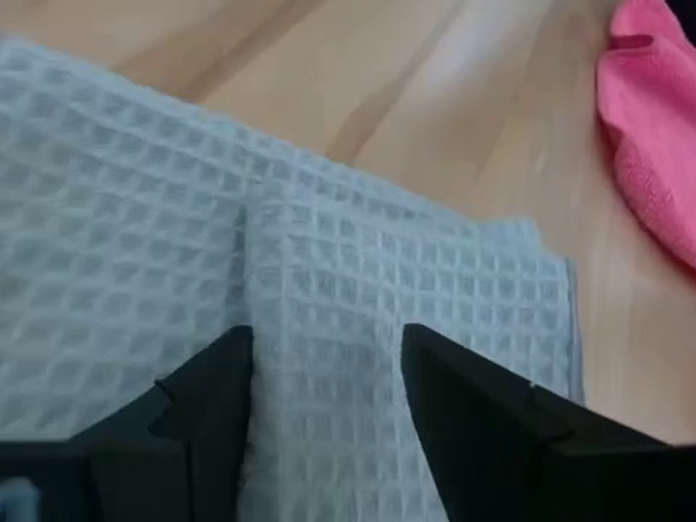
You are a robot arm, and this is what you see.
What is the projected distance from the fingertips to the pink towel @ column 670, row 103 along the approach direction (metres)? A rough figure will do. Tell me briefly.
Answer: The approach-axis offset between the TCP and the pink towel @ column 670, row 103 is 0.23 metres.
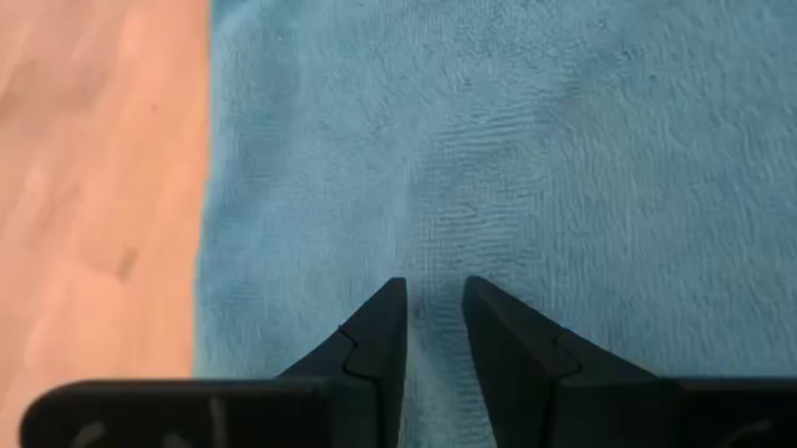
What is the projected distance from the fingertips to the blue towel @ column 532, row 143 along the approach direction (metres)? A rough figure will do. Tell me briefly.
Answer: The approach-axis offset between the TCP and the blue towel @ column 532, row 143 is 0.02 metres.
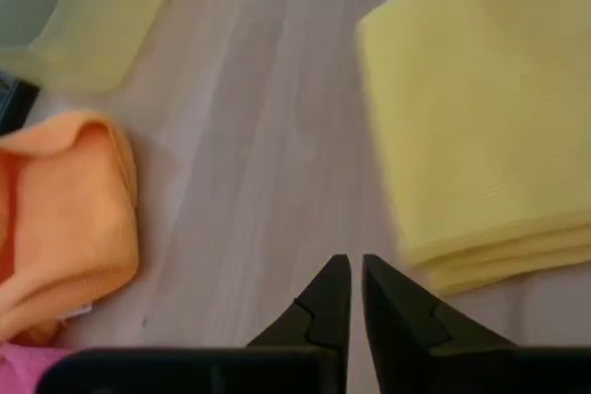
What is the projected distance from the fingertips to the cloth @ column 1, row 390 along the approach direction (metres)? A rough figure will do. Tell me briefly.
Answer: The approach-axis offset between the TCP and the cloth @ column 1, row 390 is 0.08 metres.
